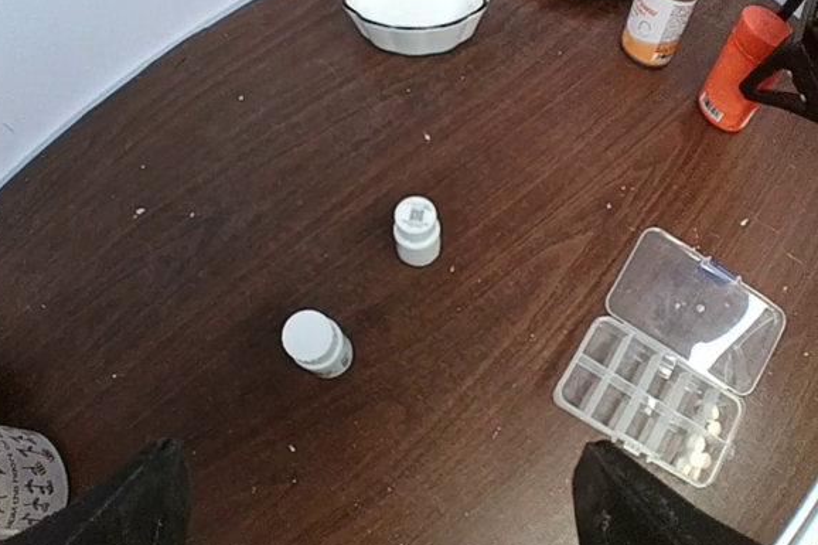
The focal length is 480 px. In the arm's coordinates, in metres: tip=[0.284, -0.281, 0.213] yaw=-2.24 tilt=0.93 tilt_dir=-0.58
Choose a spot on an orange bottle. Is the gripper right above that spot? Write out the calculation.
Orange bottle: at (759, 30)
Spot straight below the gripper: (419, 469)
Offset right in the image ≈ 0.277 m
Offset up in the image ≈ 0.260 m
Image right, in the arm's axes = (cos(yaw), sin(yaw)) = (cos(-2.24), sin(-2.24)) = (-0.620, -0.784)
Image up, in the arm's axes = (-sin(yaw), cos(yaw)) = (0.784, -0.620)
Move = offset right * image right + offset up * image up = 0.277 * (-0.620, -0.784) + 0.260 * (0.784, -0.620) = (0.032, -0.378) m
Goal = tip + move = (0.284, -0.281) + (0.032, -0.378) = (0.316, -0.659) m
Length of the move = sqrt(0.032^2 + (-0.378)^2) = 0.379 m
Lined up (within 0.02 m)? 0.379 >= 0.02, so no
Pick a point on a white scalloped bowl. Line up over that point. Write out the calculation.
White scalloped bowl: at (416, 2)
Spot straight below the gripper: (419, 469)
Offset right in the image ≈ 0.013 m
Offset up in the image ≈ 0.409 m
Image right, in the arm's axes = (cos(yaw), sin(yaw)) = (cos(-2.24), sin(-2.24)) = (-0.620, -0.784)
Image up, in the arm's axes = (-sin(yaw), cos(yaw)) = (0.784, -0.620)
Move = offset right * image right + offset up * image up = 0.013 * (-0.620, -0.784) + 0.409 * (0.784, -0.620) = (0.313, -0.264) m
Goal = tip + move = (0.284, -0.281) + (0.313, -0.264) = (0.597, -0.545) m
Length of the move = sqrt(0.313^2 + (-0.264)^2) = 0.409 m
Lined up already (within 0.02 m)? 0.409 >= 0.02, so no
